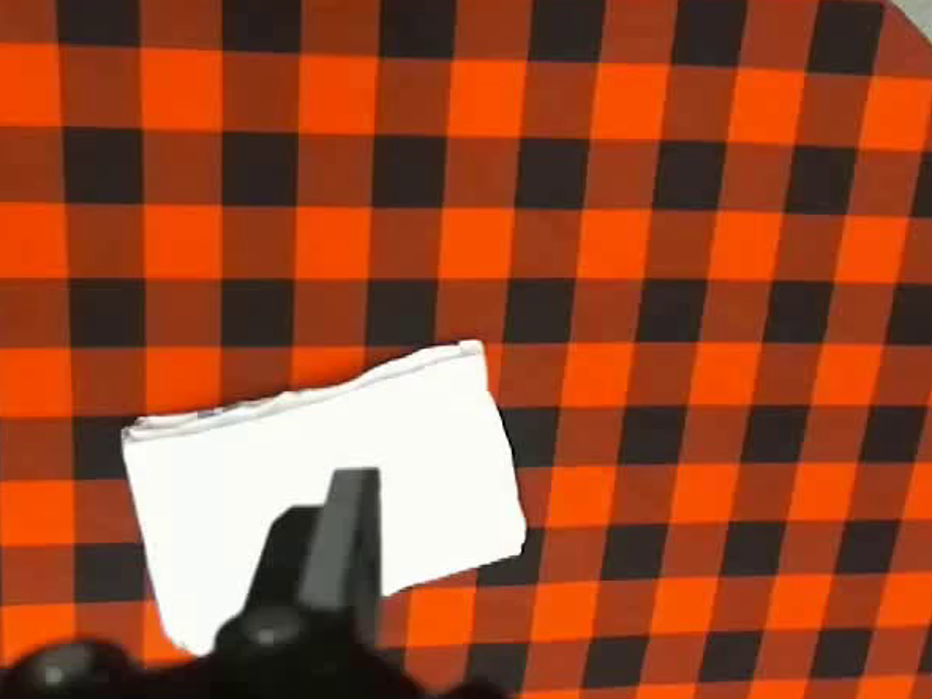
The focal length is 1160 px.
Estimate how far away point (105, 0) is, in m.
0.582
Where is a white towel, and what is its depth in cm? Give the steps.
Location: (233, 463)
Endpoints: (143, 542), (510, 453)
Size in the image = √((510 - 143)² + (542 - 453)²) = 378 px
True size ≈ 22.1 cm
Depth = focal length · true size / size in the image = 1160 · 22.1 / 378 = 67.8 cm
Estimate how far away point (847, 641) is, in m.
0.788
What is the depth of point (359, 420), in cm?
67.4
